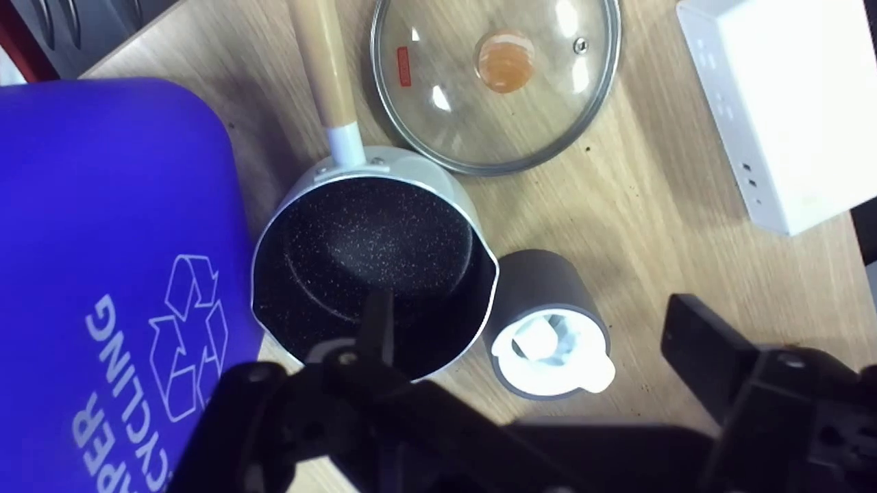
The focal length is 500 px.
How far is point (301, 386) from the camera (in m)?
0.112
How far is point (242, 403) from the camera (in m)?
0.097
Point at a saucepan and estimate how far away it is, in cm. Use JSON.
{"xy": [373, 230], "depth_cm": 40.8}
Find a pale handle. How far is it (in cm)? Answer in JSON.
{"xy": [330, 52], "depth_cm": 27.8}
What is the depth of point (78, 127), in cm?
22.2
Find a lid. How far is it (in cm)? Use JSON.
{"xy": [495, 67], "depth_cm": 30.4}
